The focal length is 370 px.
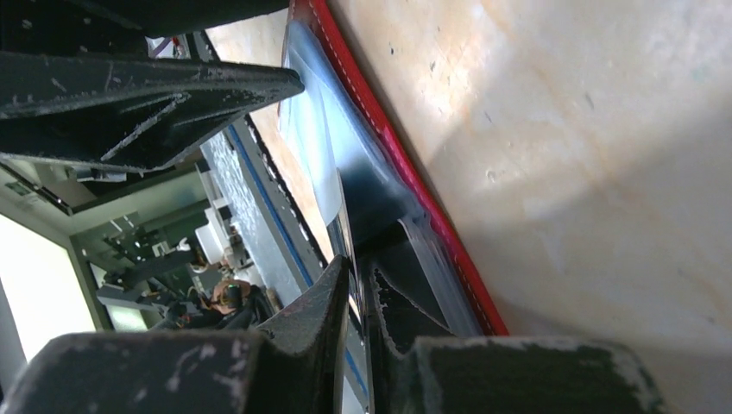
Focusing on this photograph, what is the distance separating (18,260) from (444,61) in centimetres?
481.2

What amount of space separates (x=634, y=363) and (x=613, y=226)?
1.58 inches

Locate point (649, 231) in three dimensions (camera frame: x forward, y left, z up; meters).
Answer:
(0.060, -0.046, -0.004)

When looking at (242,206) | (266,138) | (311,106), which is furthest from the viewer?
(242,206)

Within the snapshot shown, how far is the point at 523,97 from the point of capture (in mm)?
71

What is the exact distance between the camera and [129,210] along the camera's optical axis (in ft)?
16.029

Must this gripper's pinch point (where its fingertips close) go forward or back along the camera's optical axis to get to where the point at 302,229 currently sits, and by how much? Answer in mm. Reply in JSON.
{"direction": "forward", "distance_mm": 142}

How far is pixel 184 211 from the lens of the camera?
16.972 ft

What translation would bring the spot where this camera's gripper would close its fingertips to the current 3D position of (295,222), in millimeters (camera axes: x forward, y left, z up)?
(154, 53, 10)

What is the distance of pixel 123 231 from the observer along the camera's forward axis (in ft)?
16.079

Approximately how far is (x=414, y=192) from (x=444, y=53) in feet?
0.136

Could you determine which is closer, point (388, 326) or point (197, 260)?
point (388, 326)

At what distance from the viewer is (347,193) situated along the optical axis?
0.133 meters

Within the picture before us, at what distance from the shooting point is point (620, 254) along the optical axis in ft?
0.219

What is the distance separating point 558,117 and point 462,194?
3.7 cm

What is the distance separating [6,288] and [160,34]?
14.311 feet

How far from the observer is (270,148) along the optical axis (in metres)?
0.277

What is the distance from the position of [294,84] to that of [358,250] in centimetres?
6.3

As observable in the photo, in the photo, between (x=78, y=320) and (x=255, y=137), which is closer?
(x=255, y=137)

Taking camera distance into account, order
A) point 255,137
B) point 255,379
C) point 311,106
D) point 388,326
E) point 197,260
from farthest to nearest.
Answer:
point 197,260
point 255,137
point 311,106
point 388,326
point 255,379

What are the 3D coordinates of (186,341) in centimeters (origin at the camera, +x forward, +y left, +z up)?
(3.3, 1.6, -1.2)

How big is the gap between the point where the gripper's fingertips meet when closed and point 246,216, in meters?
0.436

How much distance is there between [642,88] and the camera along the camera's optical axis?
53 millimetres

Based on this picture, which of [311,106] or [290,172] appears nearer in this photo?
[311,106]

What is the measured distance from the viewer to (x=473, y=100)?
0.082 meters

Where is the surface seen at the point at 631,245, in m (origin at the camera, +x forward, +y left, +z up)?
(0.064, -0.046, -0.006)

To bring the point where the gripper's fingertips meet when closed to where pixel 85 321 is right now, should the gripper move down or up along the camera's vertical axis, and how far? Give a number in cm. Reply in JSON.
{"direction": "down", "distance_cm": 116.1}
